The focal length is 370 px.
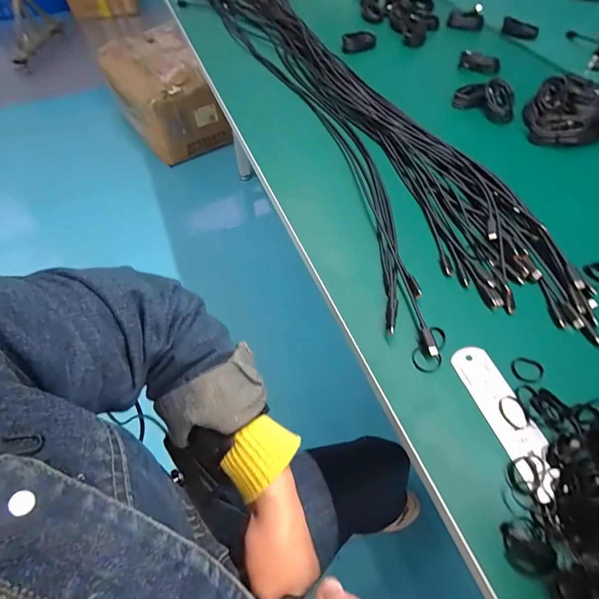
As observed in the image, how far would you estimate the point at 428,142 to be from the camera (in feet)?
1.84

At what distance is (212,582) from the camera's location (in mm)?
187

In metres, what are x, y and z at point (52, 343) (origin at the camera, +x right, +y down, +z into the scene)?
(-0.134, 0.024, 0.202)

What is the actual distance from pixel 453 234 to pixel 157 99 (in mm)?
1808

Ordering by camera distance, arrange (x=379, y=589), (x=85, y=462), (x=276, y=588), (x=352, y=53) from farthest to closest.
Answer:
(x=379, y=589) → (x=352, y=53) → (x=276, y=588) → (x=85, y=462)

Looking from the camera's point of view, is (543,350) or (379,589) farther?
(379,589)

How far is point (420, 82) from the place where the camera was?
0.70 meters

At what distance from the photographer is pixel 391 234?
458 mm

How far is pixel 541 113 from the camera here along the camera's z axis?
1.888 ft

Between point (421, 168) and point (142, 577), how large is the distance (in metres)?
0.54

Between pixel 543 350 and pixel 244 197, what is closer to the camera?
pixel 543 350

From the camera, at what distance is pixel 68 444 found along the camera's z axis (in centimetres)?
16.6

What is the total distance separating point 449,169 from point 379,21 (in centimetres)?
58.3

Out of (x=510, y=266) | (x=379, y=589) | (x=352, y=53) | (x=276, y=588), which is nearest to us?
(x=276, y=588)

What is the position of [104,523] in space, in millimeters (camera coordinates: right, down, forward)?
(-79, 91, 151)

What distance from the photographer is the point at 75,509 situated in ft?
0.48

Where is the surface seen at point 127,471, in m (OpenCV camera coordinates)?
(-0.086, 0.086, 0.185)

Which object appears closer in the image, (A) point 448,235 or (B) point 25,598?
(B) point 25,598

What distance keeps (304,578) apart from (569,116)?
0.70m

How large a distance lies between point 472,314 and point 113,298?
1.131 ft

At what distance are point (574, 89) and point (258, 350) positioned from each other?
135.3cm

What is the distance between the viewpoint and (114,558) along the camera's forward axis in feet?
0.49

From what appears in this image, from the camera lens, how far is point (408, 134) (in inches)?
22.40
